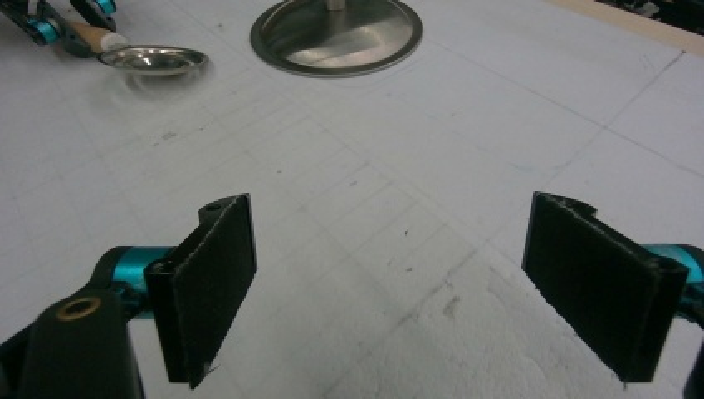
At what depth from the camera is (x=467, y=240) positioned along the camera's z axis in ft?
0.589

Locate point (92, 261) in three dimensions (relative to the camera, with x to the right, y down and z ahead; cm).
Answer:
(-12.8, 3.1, 17.7)

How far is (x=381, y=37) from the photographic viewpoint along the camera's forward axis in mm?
293

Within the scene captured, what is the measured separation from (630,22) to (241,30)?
0.335 m

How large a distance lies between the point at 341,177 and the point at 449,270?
0.259ft

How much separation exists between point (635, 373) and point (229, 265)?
3.44 inches

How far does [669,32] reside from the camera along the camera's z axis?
0.296 meters

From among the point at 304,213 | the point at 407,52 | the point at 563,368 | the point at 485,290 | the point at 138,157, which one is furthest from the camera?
the point at 407,52

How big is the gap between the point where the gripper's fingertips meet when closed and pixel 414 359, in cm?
6.9

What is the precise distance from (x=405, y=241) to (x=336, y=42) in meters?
0.186

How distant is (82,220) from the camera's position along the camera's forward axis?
0.194m

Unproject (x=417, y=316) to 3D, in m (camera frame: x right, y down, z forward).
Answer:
(0.029, 0.051, 0.156)

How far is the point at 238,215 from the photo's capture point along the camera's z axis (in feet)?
0.302

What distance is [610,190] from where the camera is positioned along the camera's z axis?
196 mm

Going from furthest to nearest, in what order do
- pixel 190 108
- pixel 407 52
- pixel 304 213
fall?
1. pixel 407 52
2. pixel 190 108
3. pixel 304 213

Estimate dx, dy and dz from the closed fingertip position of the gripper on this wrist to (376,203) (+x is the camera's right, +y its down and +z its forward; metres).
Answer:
(0.004, -0.004, 0.083)

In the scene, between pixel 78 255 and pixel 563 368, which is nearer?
pixel 563 368

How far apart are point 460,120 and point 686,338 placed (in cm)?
15.4

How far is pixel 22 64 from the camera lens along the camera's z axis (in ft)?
0.965

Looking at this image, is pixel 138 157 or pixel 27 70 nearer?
pixel 138 157

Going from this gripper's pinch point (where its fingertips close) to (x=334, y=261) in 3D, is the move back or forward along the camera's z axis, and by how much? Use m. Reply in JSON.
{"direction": "forward", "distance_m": 0.062}

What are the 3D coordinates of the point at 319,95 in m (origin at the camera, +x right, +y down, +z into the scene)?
(-0.022, -0.073, 0.255)

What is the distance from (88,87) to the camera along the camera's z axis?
0.889 feet

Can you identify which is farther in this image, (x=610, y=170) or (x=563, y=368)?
(x=610, y=170)

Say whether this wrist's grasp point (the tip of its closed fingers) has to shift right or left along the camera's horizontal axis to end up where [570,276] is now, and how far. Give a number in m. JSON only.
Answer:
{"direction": "right", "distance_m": 0.042}

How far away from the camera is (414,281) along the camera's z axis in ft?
0.547
